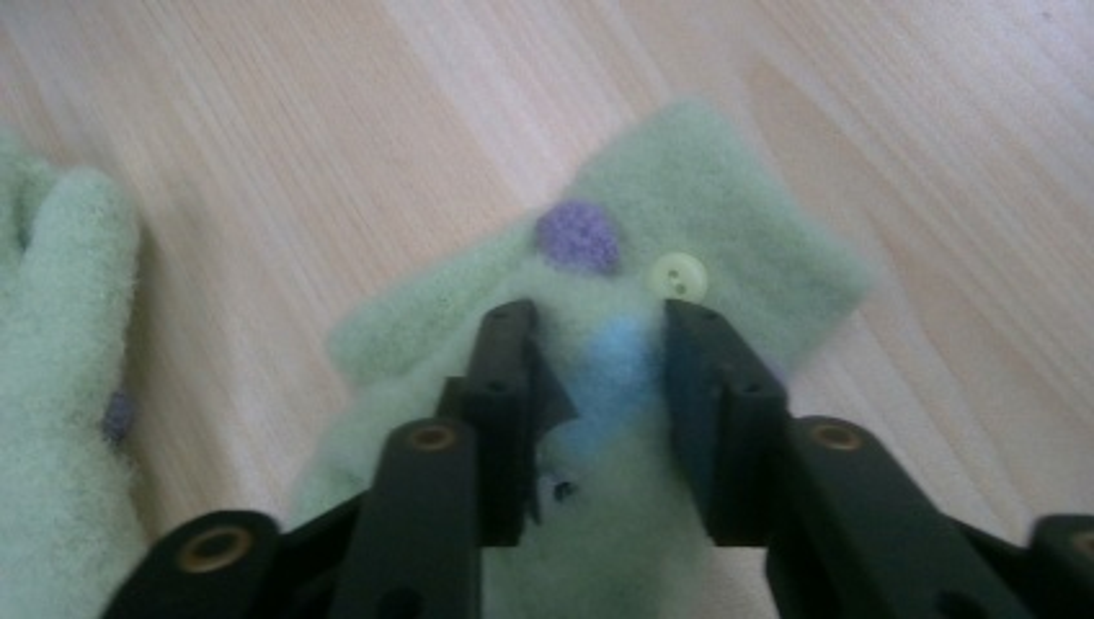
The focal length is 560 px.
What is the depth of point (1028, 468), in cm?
11.5
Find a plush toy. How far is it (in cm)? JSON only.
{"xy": [674, 225], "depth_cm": 10.5}
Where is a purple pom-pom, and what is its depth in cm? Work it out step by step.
Pixel: (576, 230)
Endpoints: (537, 238), (615, 238)
Size in pixels = 615 - 537 = 78 px
True size: about 1.4 cm
Depth = focal length * true size / size in pixels = 560 * 1.4 / 78 = 10.1 cm
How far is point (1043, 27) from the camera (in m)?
0.134
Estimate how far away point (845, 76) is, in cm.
13.3
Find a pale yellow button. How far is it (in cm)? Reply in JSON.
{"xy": [677, 279], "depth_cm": 10.1}
